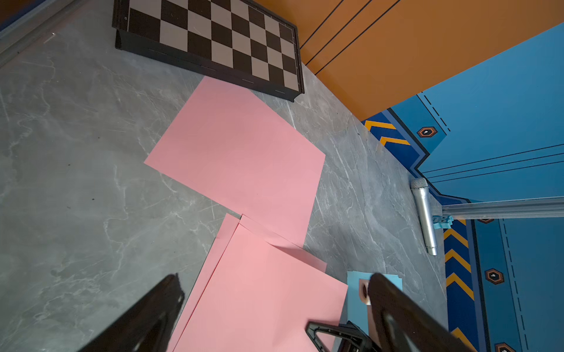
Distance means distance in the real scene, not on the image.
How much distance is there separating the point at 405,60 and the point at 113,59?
54.1 centimetres

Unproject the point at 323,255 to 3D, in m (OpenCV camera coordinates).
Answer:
(0.097, 0.158, 0.404)

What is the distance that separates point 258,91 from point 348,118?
288mm

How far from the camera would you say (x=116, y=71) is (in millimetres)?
268

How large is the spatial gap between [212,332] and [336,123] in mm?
480

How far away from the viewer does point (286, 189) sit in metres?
0.386

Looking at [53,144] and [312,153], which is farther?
[312,153]

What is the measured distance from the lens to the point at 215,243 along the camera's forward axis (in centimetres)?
29.4

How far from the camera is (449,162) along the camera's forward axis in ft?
2.079

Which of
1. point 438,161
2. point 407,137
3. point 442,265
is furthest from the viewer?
point 442,265

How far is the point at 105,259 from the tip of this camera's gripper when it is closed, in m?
0.238

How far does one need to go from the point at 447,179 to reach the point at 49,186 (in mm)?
989

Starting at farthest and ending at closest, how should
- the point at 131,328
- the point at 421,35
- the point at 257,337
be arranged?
1. the point at 421,35
2. the point at 257,337
3. the point at 131,328

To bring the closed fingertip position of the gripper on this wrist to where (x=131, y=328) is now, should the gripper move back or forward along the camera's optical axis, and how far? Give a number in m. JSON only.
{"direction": "back", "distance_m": 0.032}

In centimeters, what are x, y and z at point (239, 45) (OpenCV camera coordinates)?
(-6.3, -20.9, 34.6)

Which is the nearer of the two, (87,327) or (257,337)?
(87,327)

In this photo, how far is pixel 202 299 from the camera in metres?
0.270

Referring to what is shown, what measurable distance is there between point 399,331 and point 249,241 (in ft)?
0.868

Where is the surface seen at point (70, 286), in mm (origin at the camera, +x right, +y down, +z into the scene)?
(-215, 112, 207)

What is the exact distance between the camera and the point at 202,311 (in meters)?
0.267

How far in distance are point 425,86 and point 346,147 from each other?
21.7 cm

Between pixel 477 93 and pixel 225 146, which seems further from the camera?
pixel 477 93

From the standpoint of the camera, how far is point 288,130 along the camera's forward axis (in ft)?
1.377

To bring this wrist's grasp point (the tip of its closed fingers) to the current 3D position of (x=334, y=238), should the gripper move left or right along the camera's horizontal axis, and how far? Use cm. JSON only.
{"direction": "right", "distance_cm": 12.8}

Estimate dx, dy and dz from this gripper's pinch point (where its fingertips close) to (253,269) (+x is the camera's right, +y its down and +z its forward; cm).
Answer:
(-3.7, 9.5, 22.1)

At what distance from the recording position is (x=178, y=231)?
27.1cm

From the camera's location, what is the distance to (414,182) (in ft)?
2.175
